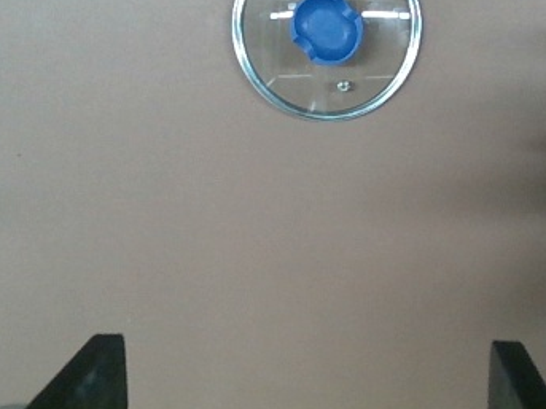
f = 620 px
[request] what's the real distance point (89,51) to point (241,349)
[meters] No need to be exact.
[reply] Looks like 0.33 meters.
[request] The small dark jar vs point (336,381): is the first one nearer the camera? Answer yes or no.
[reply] This image doesn't seem to have a small dark jar in it.
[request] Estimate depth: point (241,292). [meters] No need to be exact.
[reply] About 0.65 meters from the camera.
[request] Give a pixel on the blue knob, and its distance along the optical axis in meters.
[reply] (322,23), 0.51 meters
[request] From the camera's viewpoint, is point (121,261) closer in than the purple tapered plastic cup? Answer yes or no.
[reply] I can't tell, because I don't see any purple tapered plastic cup.
